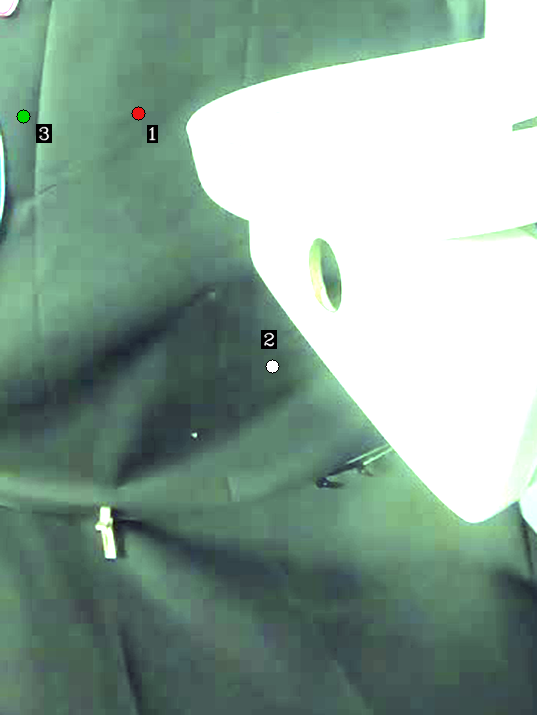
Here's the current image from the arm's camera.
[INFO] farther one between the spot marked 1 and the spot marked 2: The spot marked 2.
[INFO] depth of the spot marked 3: 65 centimetres.
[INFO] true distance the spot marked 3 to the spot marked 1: 24 centimetres.
